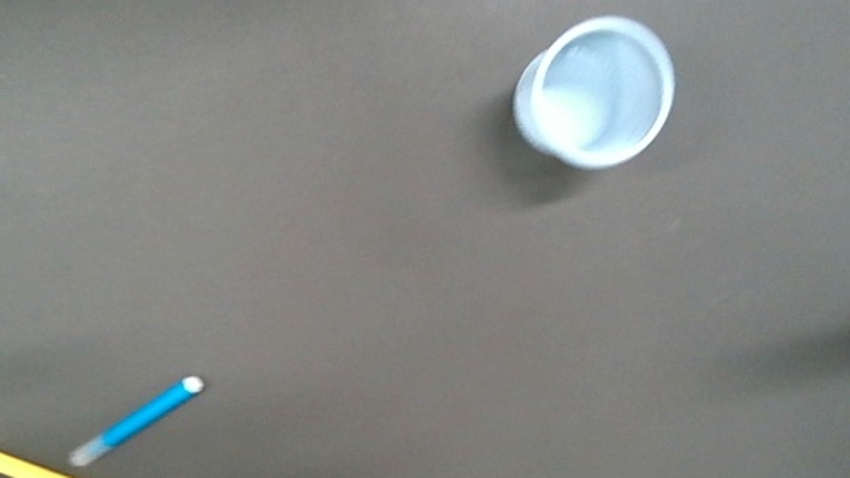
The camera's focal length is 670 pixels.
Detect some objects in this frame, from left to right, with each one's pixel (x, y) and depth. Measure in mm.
- blue marker: [184, 389]; 565 mm
- white plastic cup: [597, 97]; 513 mm

